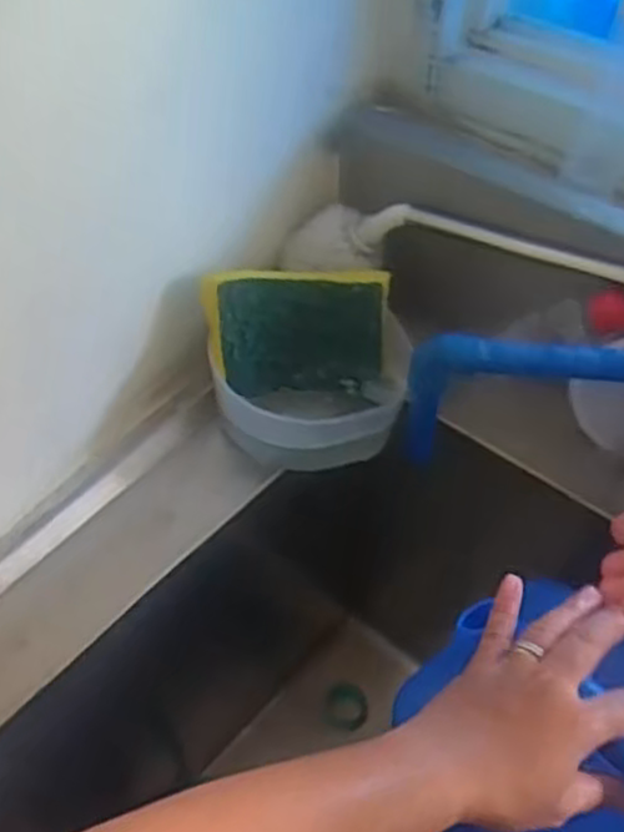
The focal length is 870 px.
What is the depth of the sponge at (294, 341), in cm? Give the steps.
Opposite edges: (209, 334), (382, 334)
Real span ≈ 12.6 cm
Span in the image = 382 - 209 = 173 px
Distance from the camera = focal length × real span / span in the image = 870 × 12.6 / 173 = 63.4 cm
